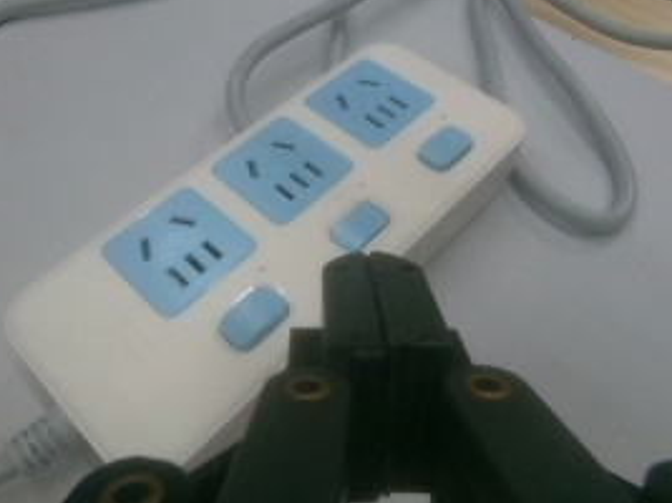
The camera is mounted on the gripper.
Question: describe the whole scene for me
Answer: A white power strip with three blue socket panels and three blue switches lies on a pale grey surface, with grey cable around it. A dark gripper with its jaws closed reaches in from the bottom of the frame, in front of the strip. A bit of light wood-coloured surface shows at the top right.

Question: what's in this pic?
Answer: A closed black gripper in front of a white and blue power strip on a light grey surface.

Question: Is the small blue button at pixel (358,227) less than 30 centimetres from the camera?
Answer: yes

